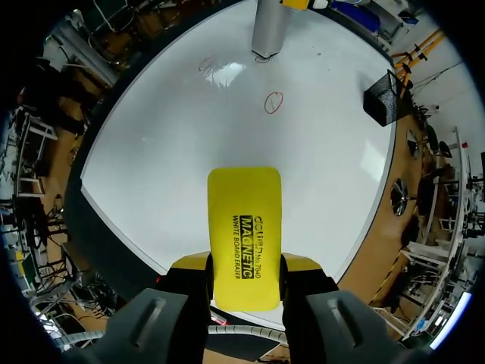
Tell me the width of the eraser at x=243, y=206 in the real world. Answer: It's about 4.5 cm across.
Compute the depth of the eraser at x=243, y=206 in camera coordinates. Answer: Roughly 9.6 cm from the viewpoint.
